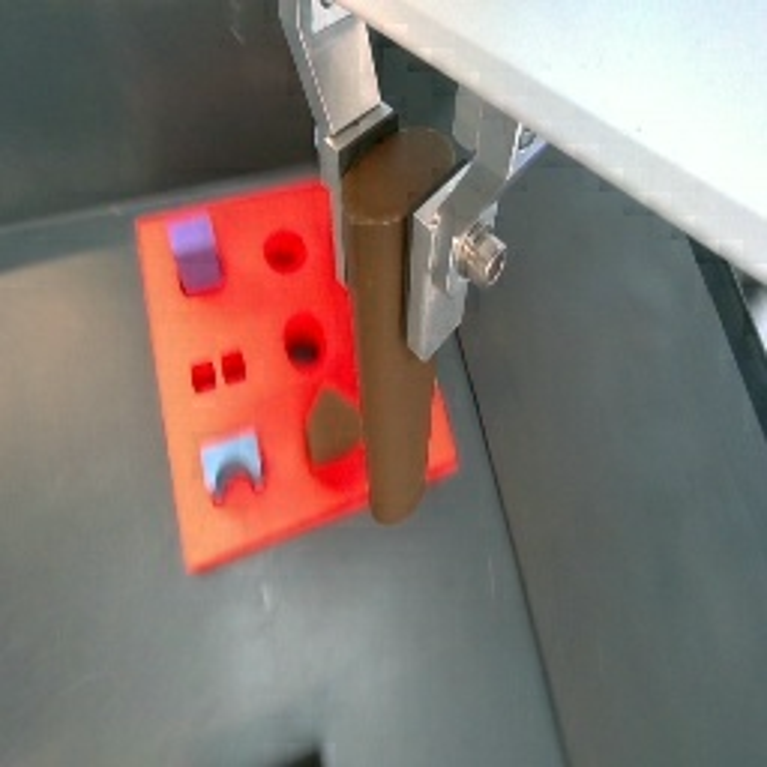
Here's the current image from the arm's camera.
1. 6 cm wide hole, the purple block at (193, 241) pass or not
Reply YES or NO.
YES
